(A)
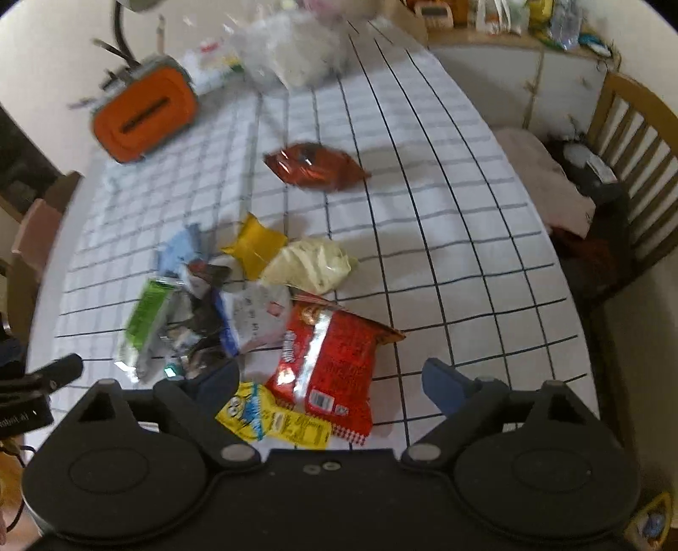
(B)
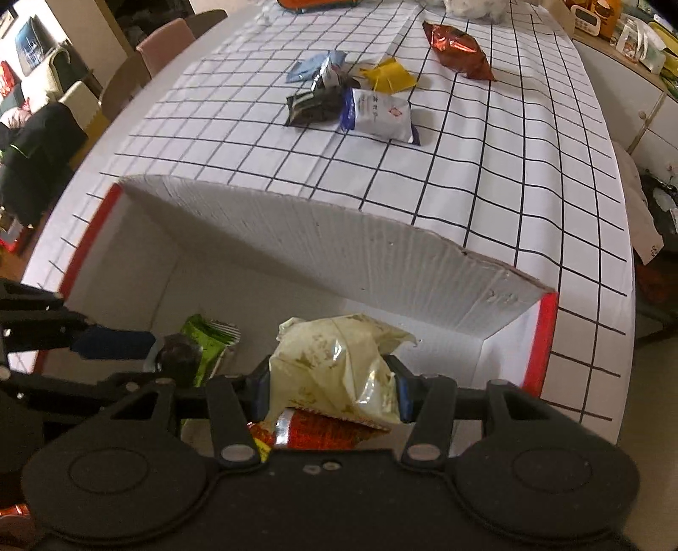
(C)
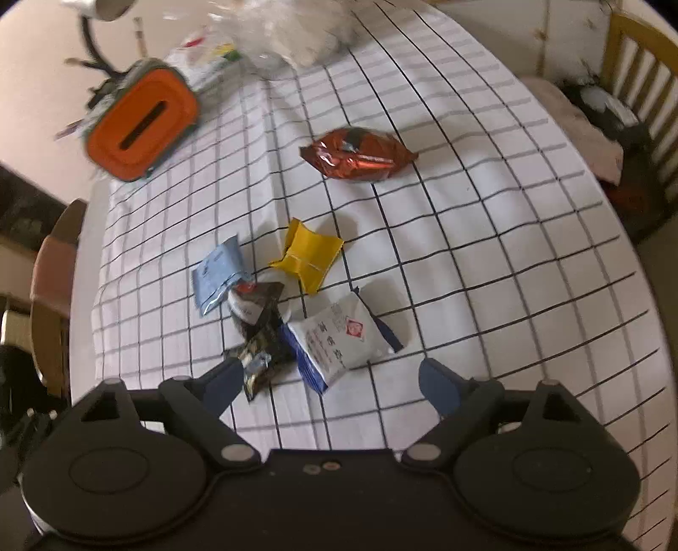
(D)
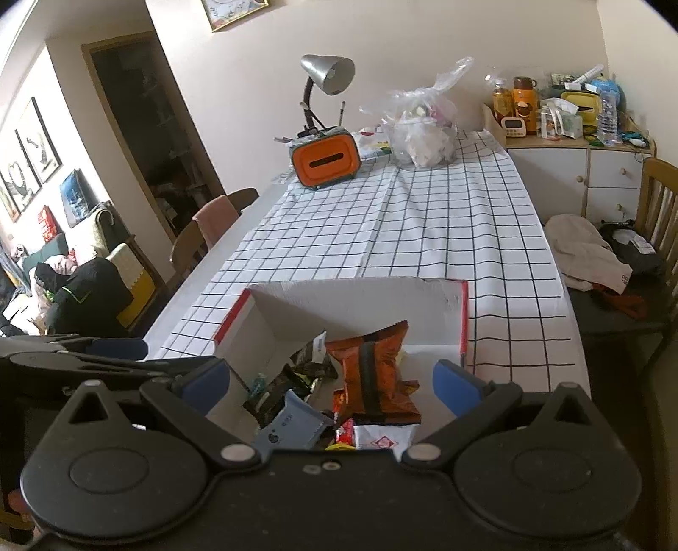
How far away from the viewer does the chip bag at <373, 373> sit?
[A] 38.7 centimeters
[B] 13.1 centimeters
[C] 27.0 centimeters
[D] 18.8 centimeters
C
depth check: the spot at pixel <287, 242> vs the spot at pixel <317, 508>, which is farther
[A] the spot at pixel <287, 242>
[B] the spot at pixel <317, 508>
A
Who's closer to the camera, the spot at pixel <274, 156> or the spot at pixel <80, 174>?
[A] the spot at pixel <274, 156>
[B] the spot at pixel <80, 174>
A
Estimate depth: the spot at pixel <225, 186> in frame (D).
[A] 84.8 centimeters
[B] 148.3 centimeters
B
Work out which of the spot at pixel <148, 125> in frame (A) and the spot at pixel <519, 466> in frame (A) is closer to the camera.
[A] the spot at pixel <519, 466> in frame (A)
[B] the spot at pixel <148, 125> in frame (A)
A
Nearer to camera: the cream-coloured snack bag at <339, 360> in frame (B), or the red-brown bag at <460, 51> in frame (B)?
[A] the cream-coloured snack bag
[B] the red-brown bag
A
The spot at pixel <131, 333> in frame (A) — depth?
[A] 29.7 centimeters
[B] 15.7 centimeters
A
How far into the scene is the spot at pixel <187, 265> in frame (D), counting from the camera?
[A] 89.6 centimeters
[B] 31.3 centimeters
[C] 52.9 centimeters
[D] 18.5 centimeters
A
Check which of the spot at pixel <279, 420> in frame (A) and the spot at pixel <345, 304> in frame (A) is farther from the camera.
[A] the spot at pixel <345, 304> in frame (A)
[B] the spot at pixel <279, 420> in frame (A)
A
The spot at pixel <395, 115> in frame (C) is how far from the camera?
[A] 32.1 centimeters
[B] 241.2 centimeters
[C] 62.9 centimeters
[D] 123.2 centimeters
A
